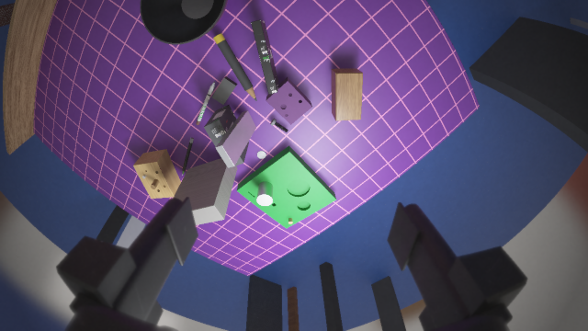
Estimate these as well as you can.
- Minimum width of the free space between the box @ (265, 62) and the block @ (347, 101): 10.1 centimeters
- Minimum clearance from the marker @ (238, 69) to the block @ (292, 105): 2.0 centimeters
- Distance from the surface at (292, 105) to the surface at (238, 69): 12.1 centimeters
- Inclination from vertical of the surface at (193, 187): 0°
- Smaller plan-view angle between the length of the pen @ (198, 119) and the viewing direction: 34°
